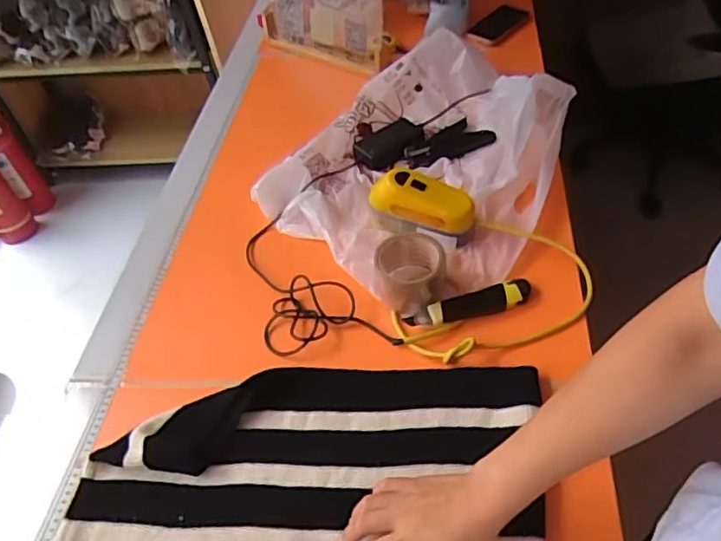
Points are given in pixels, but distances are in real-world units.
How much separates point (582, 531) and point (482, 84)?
795mm

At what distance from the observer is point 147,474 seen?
681mm

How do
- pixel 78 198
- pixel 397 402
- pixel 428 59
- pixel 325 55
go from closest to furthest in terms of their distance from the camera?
pixel 397 402, pixel 428 59, pixel 325 55, pixel 78 198

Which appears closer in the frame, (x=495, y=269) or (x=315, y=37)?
(x=495, y=269)

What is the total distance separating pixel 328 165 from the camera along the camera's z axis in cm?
99.5

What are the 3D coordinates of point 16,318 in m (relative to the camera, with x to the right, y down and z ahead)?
(-1.153, 0.162, 2.136)

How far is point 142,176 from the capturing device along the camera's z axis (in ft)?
7.704

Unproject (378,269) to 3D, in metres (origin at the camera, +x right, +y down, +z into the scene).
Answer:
(0.024, -0.002, 0.774)

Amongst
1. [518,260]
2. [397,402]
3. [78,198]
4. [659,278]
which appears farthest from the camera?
[78,198]

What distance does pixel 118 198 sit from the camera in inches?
93.10

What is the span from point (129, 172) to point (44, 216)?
0.326 meters

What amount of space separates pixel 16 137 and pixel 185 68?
0.652 metres

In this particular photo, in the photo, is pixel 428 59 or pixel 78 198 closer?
pixel 428 59

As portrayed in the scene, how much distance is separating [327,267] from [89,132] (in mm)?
1828

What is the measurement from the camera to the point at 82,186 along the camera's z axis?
2.345m

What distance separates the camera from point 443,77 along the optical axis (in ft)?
3.634

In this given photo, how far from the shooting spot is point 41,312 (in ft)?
7.216

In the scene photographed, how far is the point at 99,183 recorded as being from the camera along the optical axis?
2346 millimetres

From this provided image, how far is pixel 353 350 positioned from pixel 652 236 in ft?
4.973

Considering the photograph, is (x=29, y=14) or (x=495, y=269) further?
(x=29, y=14)

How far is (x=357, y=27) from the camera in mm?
1206

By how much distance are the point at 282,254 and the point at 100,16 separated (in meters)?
1.502

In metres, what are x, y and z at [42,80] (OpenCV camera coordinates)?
(-1.047, -0.631, 2.093)
